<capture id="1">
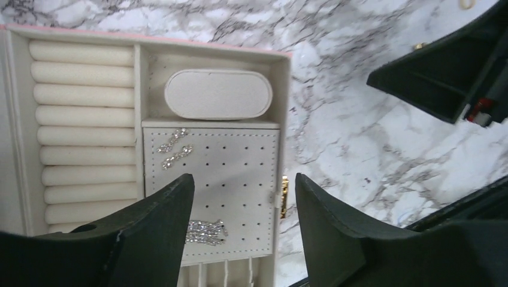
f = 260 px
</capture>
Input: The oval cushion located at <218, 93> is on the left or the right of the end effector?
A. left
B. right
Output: A. left
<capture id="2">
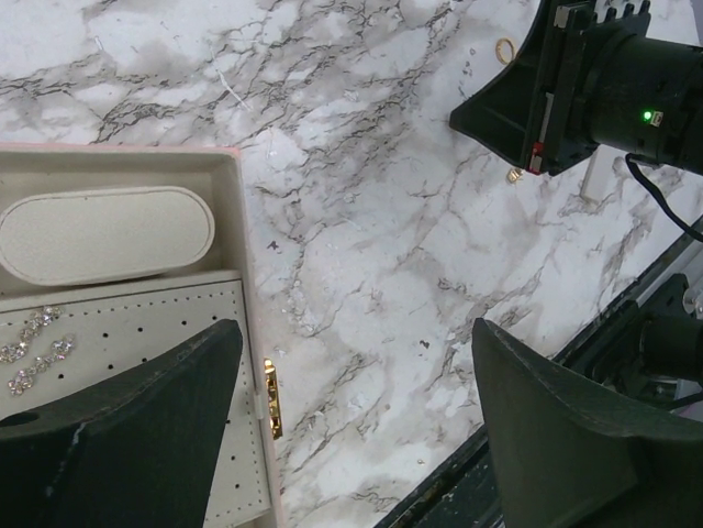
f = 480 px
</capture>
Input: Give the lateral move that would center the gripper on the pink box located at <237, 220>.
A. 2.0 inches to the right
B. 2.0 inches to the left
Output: B. 2.0 inches to the left
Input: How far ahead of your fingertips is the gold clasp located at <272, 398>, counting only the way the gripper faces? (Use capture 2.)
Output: 0.5 inches
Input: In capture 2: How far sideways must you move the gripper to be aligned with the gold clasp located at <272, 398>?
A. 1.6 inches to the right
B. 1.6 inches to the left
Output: B. 1.6 inches to the left
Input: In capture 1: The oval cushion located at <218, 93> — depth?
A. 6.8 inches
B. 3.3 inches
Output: A. 6.8 inches
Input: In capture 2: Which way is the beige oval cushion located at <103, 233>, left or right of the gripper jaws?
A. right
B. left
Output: B. left
